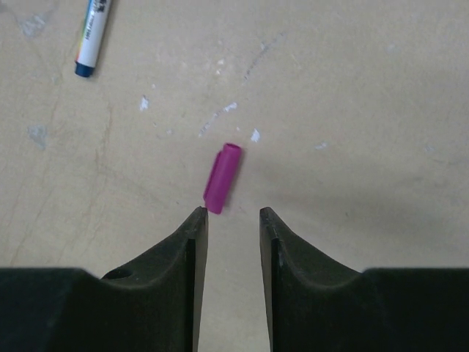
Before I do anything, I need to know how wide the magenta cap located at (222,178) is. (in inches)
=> 0.6 in
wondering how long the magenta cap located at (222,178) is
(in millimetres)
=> 43 mm
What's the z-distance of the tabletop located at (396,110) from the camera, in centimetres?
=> 16.3 cm
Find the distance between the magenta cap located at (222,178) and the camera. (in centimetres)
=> 18.5 cm
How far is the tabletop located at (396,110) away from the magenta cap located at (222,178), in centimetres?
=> 10.0 cm
